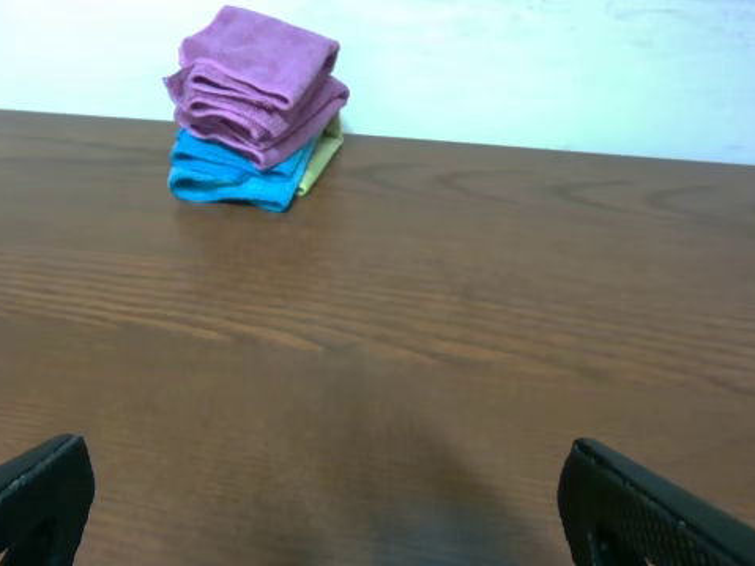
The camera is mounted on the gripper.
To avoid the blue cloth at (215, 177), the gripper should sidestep right.
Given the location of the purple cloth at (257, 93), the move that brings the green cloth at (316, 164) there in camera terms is 4.5 cm to the left, 3.2 cm up and 10.8 cm back.
